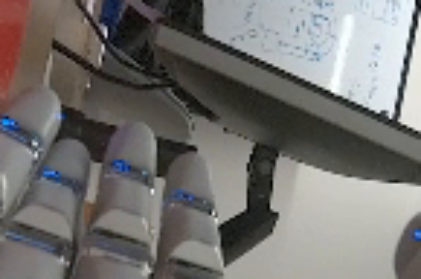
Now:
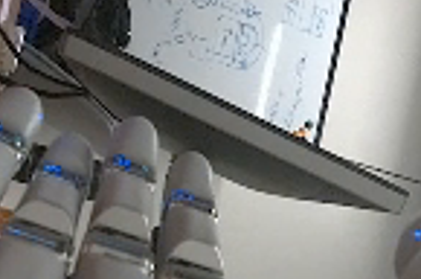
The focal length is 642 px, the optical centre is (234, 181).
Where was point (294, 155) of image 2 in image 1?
[386, 137]
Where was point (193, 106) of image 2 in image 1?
[281, 90]
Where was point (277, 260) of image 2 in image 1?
[354, 252]
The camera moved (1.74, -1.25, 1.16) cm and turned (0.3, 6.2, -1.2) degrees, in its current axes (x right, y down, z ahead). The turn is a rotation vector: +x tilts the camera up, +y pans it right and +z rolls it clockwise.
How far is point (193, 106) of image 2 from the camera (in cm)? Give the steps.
Same point in image 1: (281, 90)
Lens distortion: small, but non-square pixels can throw off triangulation
Depth ≈ 60.9 cm
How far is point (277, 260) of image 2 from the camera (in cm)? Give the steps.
Same point in image 1: (354, 252)
Lens distortion: small, but non-square pixels can throw off triangulation
Depth ≈ 233.5 cm
